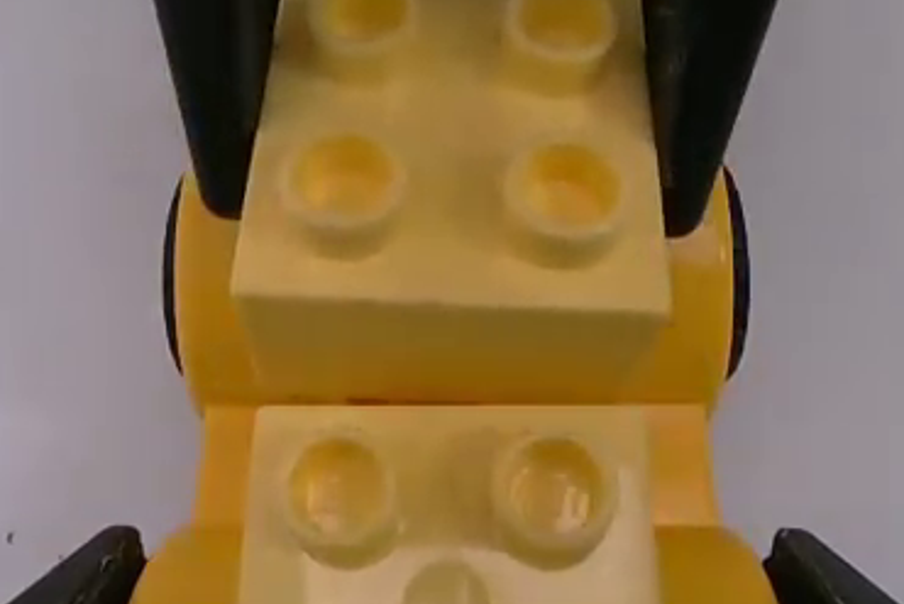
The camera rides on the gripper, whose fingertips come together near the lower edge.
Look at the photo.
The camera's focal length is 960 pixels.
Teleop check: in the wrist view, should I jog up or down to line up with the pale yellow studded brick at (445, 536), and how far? Up 19 mm
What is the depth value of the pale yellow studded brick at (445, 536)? About 74 mm
